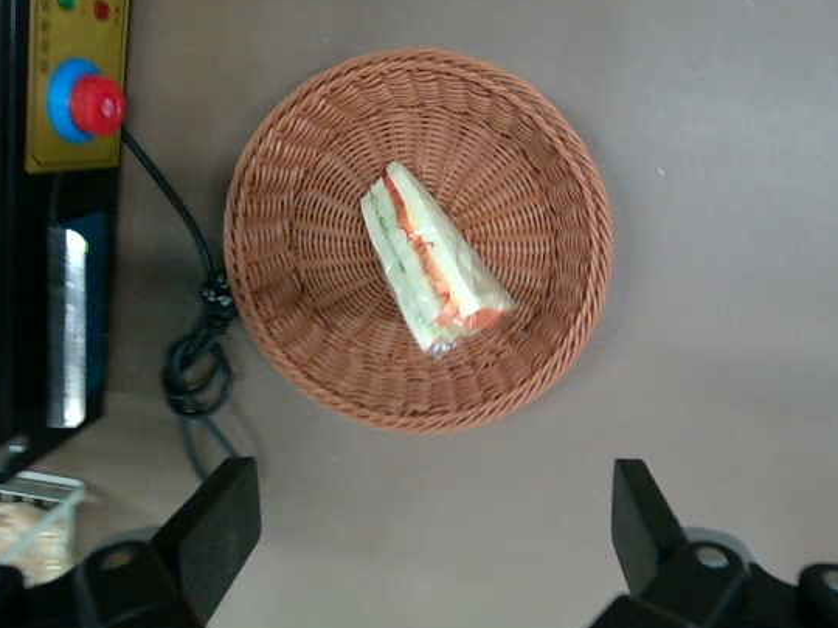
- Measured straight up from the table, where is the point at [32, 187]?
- 108 millimetres
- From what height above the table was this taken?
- 495 millimetres
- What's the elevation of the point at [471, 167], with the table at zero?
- 19 millimetres
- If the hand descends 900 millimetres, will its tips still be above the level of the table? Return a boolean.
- False
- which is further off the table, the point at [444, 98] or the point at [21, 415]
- The point at [21, 415]
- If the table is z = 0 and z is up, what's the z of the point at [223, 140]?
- 0 millimetres
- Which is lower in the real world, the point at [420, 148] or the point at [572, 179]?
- The point at [420, 148]
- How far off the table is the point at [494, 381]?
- 37 millimetres
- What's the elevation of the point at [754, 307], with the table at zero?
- 0 millimetres
